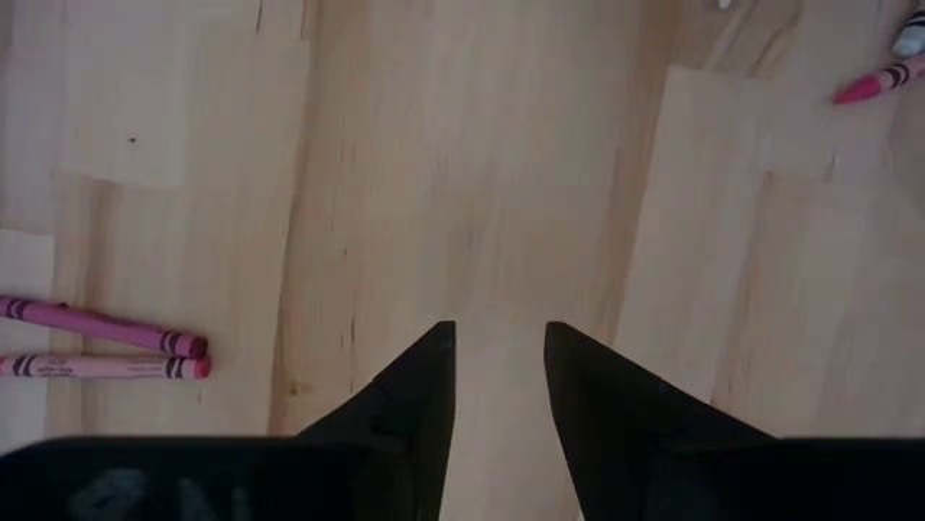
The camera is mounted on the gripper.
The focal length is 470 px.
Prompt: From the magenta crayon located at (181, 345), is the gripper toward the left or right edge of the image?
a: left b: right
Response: b

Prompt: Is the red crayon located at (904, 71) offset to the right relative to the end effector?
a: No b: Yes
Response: b

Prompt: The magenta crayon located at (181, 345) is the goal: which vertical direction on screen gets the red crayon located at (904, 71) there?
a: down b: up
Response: a

